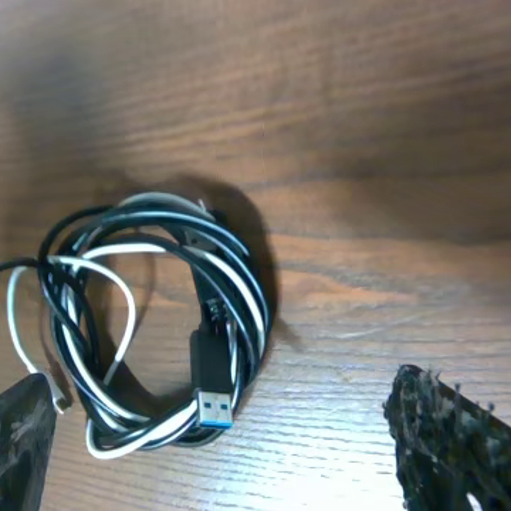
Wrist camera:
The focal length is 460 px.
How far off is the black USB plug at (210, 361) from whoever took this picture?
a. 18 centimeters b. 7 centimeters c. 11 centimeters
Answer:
a
